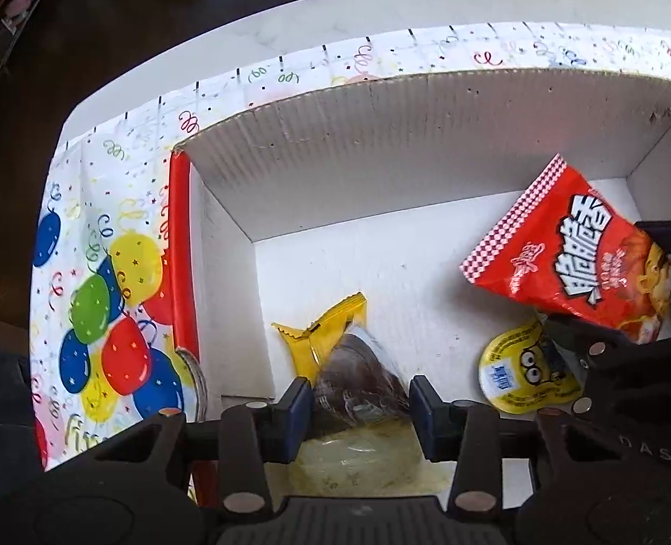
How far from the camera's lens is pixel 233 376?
162 mm

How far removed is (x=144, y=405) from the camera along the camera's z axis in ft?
0.743

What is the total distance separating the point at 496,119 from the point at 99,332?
11.23 inches

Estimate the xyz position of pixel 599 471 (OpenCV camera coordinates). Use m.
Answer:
(0.050, 0.038, 0.056)

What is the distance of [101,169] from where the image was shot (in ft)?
0.921

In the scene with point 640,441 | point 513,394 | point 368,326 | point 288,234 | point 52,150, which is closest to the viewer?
point 640,441

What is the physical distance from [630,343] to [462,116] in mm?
124

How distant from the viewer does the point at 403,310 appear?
0.225 metres

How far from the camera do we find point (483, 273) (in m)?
0.176

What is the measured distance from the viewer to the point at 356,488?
0.157 metres

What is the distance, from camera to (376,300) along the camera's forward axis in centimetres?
22.9

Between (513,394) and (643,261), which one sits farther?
(513,394)

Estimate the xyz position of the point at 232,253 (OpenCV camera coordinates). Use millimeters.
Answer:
(-54, -10, 204)

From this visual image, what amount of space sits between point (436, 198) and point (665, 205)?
0.160m

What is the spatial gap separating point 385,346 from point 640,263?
0.148m

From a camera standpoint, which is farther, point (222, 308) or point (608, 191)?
point (608, 191)

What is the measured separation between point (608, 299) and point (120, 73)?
1960 millimetres

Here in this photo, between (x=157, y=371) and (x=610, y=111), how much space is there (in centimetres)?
31.1

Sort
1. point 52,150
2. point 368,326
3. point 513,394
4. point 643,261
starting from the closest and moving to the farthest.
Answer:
point 643,261, point 513,394, point 368,326, point 52,150

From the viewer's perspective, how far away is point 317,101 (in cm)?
15.4

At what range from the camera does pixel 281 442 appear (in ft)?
0.325

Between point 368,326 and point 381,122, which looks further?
point 368,326

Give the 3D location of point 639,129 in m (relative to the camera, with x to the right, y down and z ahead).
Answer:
(0.181, -0.090, 0.175)
